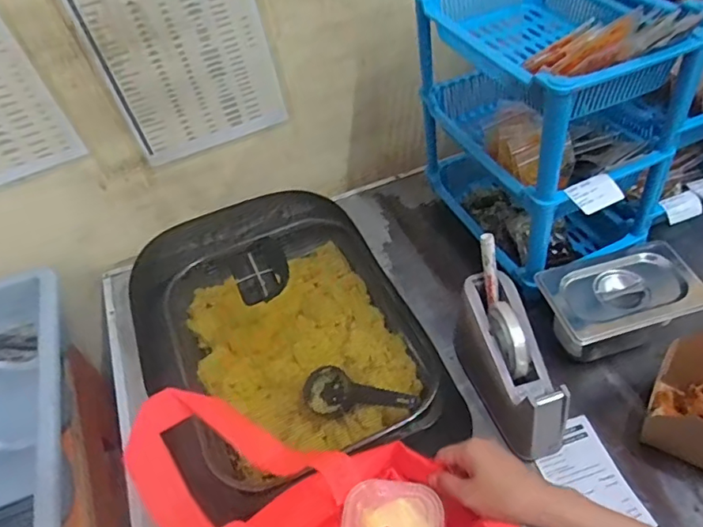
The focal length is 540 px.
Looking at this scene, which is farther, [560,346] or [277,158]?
[277,158]

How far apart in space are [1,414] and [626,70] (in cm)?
81.5

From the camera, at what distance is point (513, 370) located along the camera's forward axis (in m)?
0.566

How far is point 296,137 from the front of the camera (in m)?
0.860

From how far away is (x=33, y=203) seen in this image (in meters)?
0.784

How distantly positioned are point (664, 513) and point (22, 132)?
84.1 cm

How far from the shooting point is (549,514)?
37.9cm

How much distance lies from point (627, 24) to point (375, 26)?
411mm

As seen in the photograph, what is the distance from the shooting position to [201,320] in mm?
726

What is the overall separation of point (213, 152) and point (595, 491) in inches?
26.37

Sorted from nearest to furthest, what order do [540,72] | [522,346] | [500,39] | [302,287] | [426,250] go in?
[540,72]
[522,346]
[500,39]
[302,287]
[426,250]

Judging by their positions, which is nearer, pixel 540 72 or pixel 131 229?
pixel 540 72

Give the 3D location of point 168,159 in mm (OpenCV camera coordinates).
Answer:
(-250, -142, 809)

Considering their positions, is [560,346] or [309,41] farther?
[309,41]

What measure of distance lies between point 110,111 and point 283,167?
24.2 centimetres

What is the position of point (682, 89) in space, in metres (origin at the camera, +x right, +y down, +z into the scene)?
(0.349, -0.183, 0.543)

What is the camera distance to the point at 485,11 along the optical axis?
701 millimetres

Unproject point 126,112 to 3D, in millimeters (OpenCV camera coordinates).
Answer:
(-281, -191, 751)

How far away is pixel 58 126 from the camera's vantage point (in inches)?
28.73

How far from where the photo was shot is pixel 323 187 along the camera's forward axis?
36.67 inches

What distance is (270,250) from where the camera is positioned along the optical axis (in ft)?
2.013

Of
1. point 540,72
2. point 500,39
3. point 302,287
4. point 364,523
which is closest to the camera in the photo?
point 364,523
